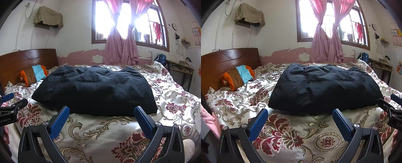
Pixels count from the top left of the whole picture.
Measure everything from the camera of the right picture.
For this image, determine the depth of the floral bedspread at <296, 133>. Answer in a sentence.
The floral bedspread at <296, 133> sits 20.1cm from the camera.
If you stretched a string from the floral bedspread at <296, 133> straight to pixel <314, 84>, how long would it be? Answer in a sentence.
The distance from the floral bedspread at <296, 133> to pixel <314, 84> is 17.4cm.
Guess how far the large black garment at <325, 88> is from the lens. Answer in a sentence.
The camera is separated from the large black garment at <325, 88> by 24.0cm.
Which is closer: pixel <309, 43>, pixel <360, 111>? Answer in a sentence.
Of pixel <360, 111> and pixel <309, 43>, the one nearer the lens is pixel <360, 111>.
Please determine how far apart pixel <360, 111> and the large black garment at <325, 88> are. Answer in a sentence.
Pixel <360, 111> and the large black garment at <325, 88> sit about 16.9cm from each other.
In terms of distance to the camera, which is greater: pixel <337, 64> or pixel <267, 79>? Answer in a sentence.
From the camera's viewpoint, the farther of pixel <337, 64> and pixel <267, 79> is pixel <337, 64>.
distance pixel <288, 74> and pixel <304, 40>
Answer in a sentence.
The actual distance between pixel <288, 74> and pixel <304, 40> is close to 139.2cm.
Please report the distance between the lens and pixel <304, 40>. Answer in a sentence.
The camera sees pixel <304, 40> at a depth of 138.3cm.
